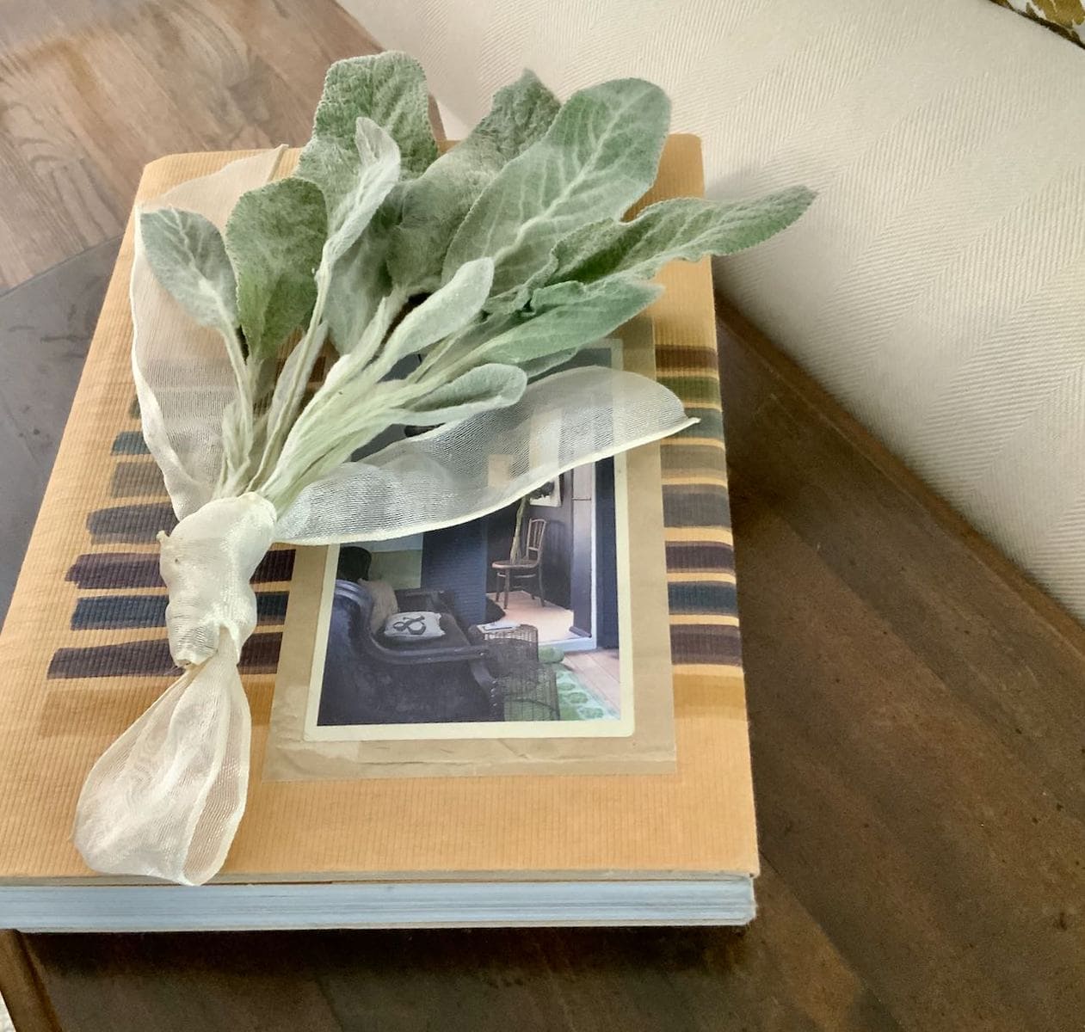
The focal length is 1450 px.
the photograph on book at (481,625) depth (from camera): 50.6 centimeters
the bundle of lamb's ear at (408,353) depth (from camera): 50.2 centimeters
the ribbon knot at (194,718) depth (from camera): 46.2 centimeters
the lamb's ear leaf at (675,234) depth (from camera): 51.2 centimeters
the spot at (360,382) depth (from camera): 50.3 centimeters
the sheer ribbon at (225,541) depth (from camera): 47.0 centimeters
